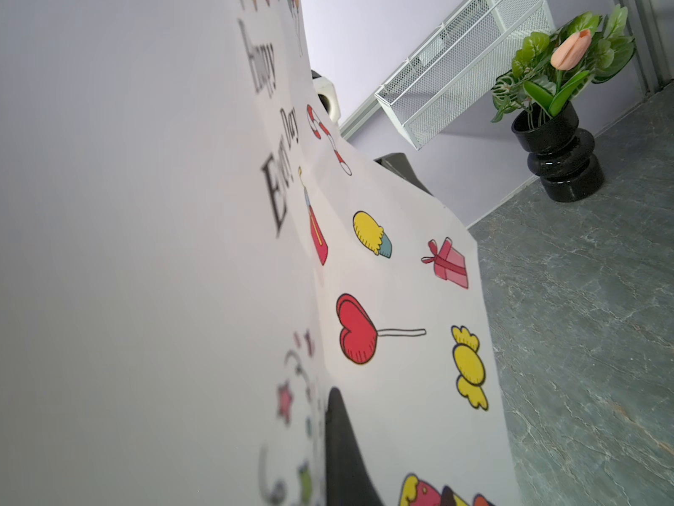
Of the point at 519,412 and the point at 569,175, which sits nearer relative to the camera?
the point at 519,412

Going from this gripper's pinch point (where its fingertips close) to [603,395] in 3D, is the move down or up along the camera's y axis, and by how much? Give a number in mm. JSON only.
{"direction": "down", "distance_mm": 125}

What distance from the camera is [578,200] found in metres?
0.586

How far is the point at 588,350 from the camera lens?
43.6 centimetres

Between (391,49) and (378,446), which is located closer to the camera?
(378,446)

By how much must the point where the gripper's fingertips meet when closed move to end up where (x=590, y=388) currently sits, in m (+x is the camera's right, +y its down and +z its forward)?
(0.346, 0.123, 0.313)

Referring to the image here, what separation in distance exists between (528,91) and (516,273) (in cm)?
30.6

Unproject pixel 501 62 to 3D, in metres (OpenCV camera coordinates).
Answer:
(0.269, -0.294, 0.479)

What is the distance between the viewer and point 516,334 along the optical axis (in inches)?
20.28

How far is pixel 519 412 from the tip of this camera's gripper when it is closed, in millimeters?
477

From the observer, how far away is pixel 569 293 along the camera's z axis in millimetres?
497

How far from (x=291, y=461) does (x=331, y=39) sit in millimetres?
690

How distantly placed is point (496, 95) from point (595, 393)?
453mm

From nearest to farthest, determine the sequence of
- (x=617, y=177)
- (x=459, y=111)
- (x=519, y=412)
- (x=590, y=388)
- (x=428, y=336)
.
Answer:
(x=428, y=336), (x=590, y=388), (x=519, y=412), (x=459, y=111), (x=617, y=177)

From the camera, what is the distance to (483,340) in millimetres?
176

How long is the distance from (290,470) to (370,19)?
0.704m

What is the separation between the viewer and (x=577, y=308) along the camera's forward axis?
0.476 metres

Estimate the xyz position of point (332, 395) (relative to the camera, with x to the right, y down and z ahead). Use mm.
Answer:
(-2, 41, 90)

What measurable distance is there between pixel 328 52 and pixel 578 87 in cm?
44.3

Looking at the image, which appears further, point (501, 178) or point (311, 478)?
point (501, 178)

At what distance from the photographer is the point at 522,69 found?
47.2 centimetres

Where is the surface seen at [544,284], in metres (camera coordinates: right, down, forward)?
(0.371, 0.052, 0.535)

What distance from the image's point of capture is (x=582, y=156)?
541 millimetres

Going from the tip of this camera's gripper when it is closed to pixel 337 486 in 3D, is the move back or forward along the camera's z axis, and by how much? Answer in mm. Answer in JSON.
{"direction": "back", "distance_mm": 36}

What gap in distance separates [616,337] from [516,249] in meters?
0.228

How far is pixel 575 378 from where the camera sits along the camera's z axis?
1.399 ft

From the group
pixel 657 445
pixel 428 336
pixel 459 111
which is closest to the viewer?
pixel 428 336
